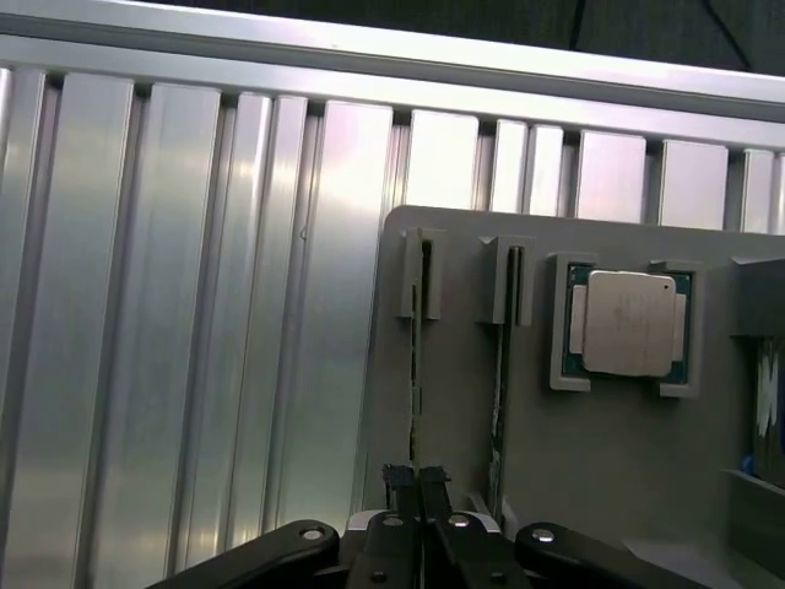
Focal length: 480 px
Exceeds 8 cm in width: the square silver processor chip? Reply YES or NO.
NO
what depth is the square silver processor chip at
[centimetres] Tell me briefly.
The depth of the square silver processor chip is 20.1 cm.
